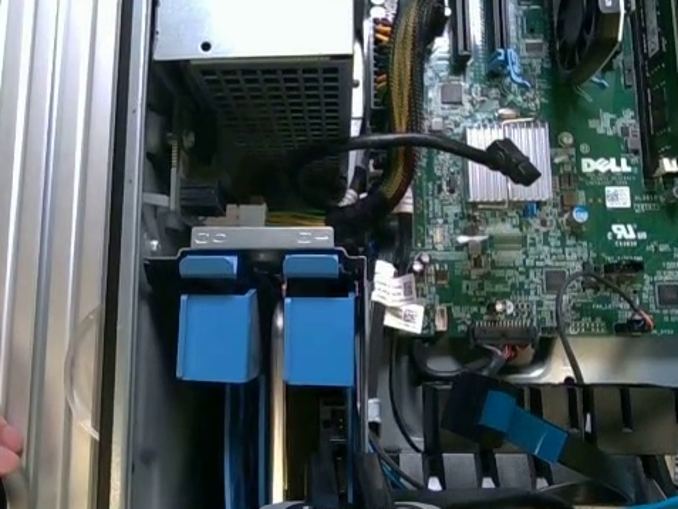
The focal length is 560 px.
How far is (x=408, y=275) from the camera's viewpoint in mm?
256

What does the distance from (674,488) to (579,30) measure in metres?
0.209

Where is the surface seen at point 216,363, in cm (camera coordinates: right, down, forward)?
(-3.7, 3.3, 16.8)

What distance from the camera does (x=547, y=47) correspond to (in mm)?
332

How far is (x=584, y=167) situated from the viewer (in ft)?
1.053

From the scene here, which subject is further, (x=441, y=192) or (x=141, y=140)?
(x=441, y=192)

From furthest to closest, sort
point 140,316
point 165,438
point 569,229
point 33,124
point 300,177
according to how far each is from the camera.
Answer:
point 33,124 → point 569,229 → point 300,177 → point 165,438 → point 140,316

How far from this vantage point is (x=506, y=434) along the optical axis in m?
0.120

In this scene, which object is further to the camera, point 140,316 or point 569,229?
point 569,229

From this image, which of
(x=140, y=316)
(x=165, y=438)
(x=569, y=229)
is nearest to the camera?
(x=140, y=316)

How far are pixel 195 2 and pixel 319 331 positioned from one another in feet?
0.366

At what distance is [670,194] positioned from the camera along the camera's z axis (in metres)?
0.318

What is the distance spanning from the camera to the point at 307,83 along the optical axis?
0.622 feet

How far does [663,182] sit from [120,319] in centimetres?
29.6

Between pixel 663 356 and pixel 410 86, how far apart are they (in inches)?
8.41

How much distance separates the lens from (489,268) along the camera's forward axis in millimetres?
313

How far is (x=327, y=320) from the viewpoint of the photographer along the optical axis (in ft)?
0.560

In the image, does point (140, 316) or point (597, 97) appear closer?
point (140, 316)

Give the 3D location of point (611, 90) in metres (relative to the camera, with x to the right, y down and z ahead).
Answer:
(0.155, -0.093, 0.328)

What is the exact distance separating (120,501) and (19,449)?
206 millimetres

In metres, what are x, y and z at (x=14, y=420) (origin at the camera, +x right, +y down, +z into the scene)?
(-0.197, 0.101, 0.324)

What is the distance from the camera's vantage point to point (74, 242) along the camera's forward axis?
0.341m
